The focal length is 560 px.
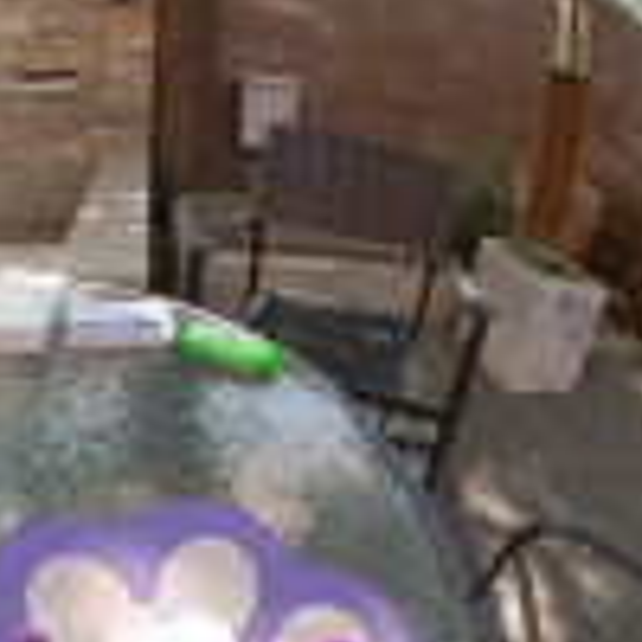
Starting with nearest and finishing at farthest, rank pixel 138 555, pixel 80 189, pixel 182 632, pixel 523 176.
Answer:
pixel 182 632 → pixel 138 555 → pixel 80 189 → pixel 523 176

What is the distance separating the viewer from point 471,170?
374.7 centimetres

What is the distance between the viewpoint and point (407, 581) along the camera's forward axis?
32.2 centimetres

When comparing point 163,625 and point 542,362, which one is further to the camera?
point 542,362

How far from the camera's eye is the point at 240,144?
10.515 ft

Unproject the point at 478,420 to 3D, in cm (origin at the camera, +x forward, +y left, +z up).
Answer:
(197.8, -58.4, -33.1)

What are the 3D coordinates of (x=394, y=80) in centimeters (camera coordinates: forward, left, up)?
(336.1, -54.8, 155.7)

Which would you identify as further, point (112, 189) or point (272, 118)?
point (272, 118)

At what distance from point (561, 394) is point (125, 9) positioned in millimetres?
2845

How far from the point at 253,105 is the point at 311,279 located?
132.4 cm

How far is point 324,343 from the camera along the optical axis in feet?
4.216

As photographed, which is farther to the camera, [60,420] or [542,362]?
[542,362]

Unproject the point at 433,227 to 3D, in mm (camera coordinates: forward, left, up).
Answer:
(1442, -300, 249)

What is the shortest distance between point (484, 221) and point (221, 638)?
11.460 ft

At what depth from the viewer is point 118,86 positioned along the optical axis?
2760mm

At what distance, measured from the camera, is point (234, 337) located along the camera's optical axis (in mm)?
524

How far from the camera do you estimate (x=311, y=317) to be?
1.394 metres

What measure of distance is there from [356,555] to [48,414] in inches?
10.09

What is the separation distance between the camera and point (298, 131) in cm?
140.9

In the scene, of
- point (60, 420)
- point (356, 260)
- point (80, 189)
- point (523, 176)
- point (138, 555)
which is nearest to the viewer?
point (138, 555)

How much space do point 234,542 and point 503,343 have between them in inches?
82.72

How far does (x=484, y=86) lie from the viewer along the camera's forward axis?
11.487 ft

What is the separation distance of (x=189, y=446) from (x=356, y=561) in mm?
150
